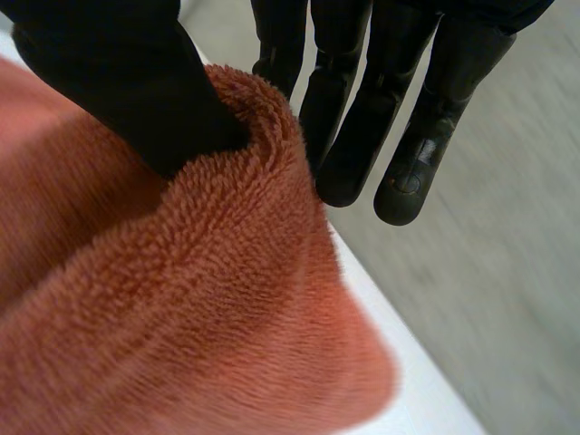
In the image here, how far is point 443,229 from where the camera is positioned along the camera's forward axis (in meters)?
0.549

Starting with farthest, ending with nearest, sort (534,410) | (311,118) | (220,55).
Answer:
(220,55) → (534,410) → (311,118)

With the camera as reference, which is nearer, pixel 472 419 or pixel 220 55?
pixel 472 419

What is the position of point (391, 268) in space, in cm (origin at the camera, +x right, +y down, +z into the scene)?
(17.1, 8.9, 58.6)

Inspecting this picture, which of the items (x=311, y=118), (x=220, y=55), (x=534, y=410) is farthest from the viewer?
(x=220, y=55)

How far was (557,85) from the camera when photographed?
0.483 m

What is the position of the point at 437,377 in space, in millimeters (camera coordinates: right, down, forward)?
(216, 234, 508)

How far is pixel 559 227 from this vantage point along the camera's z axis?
18.84 inches

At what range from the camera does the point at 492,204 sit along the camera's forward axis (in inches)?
20.36

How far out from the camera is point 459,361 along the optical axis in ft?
1.749

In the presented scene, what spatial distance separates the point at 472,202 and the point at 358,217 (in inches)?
6.99

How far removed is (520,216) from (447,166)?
0.403 ft

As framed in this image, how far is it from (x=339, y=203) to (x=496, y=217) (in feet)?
1.583

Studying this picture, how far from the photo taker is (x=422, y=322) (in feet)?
1.834

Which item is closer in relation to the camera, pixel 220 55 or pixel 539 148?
pixel 539 148

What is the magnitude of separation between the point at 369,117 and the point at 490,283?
0.492 meters

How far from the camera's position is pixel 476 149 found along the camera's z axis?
529 mm

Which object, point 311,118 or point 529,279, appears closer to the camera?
point 311,118

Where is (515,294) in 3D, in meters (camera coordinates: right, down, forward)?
(0.323, 0.113, 0.501)

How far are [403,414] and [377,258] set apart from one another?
26.5cm

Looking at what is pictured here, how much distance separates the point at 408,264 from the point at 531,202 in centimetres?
19.2

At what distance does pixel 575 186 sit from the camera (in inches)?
18.53

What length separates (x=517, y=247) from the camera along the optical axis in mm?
501
